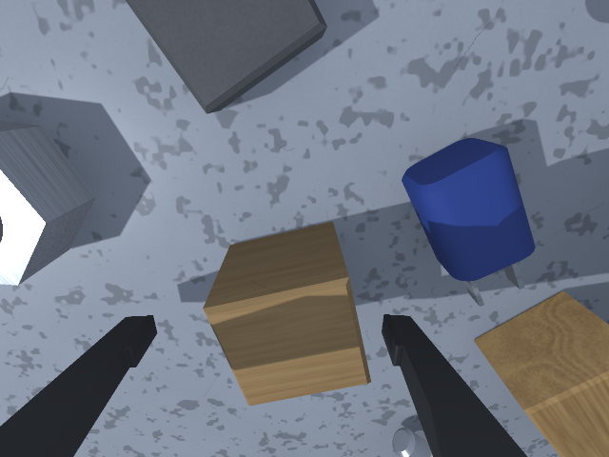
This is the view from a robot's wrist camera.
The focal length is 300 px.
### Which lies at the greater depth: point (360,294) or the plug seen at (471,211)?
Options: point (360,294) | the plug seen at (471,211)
point (360,294)

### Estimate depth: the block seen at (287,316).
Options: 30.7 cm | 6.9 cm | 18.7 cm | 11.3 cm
6.9 cm

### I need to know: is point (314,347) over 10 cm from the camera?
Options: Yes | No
No

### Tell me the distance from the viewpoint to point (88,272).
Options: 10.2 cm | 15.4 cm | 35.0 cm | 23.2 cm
10.2 cm

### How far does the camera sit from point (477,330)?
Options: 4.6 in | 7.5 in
4.6 in

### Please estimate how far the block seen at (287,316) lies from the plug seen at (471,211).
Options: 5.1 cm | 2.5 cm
5.1 cm

